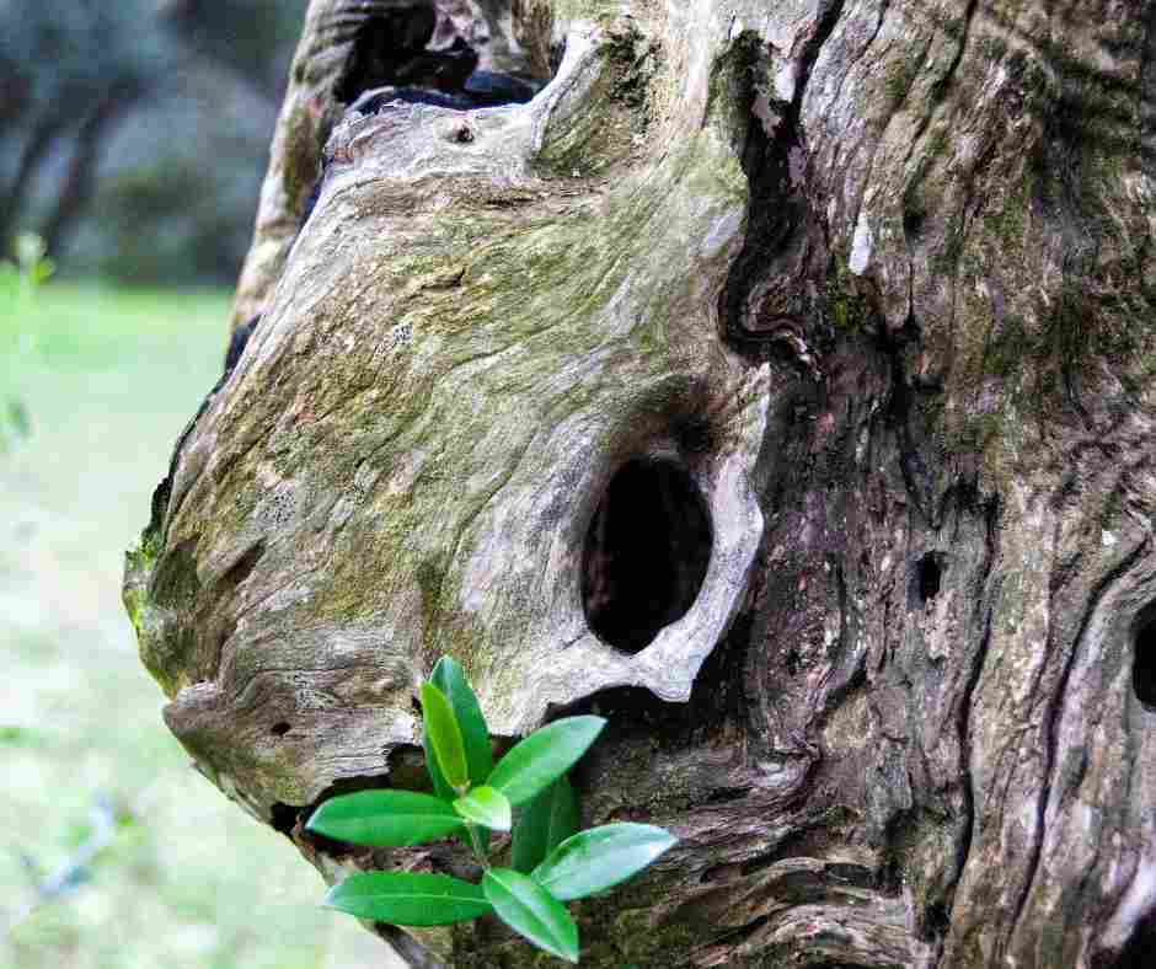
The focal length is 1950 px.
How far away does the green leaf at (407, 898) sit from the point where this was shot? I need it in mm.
Close to 493 mm.
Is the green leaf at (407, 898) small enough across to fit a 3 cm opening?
yes
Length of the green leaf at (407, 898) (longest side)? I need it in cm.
I make the green leaf at (407, 898) about 4.1 cm.
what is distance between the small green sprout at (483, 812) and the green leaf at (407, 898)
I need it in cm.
About 3.2 cm apart.
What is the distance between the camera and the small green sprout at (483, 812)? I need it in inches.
It's roughly 19.0 in from the lens.
